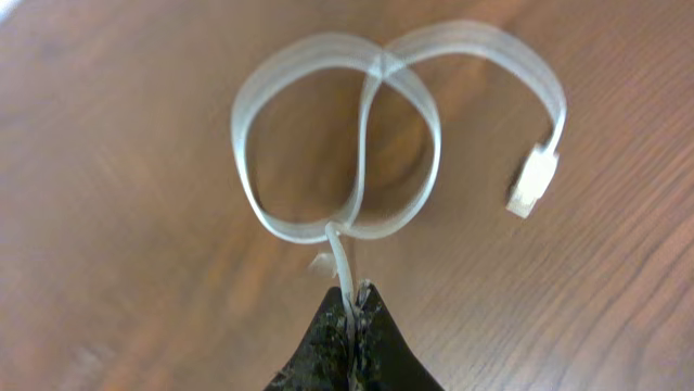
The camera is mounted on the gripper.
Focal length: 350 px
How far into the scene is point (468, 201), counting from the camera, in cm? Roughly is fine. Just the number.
20
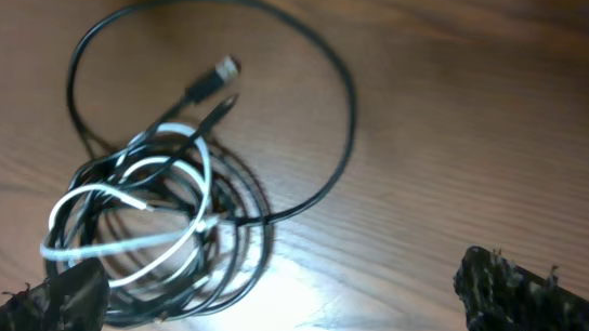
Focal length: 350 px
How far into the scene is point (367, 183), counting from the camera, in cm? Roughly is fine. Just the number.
24
